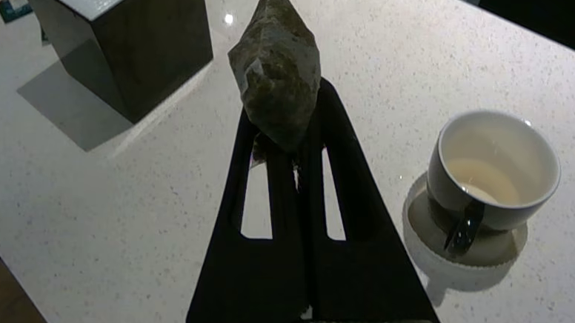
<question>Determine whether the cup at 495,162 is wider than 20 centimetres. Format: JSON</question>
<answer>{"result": false}</answer>
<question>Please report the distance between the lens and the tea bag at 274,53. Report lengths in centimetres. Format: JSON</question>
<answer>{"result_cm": 9}</answer>
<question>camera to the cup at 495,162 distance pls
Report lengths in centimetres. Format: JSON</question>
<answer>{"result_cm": 40}</answer>
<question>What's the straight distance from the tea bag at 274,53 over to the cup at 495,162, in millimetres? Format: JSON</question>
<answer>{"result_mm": 369}</answer>
